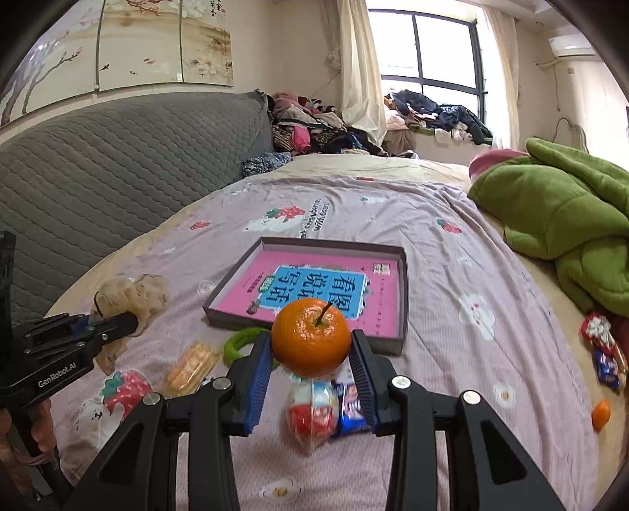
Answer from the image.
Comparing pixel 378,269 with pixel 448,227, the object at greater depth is pixel 448,227.
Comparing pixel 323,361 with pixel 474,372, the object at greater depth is pixel 474,372.
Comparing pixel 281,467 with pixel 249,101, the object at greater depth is pixel 249,101.
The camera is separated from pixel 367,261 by 453 millimetres.
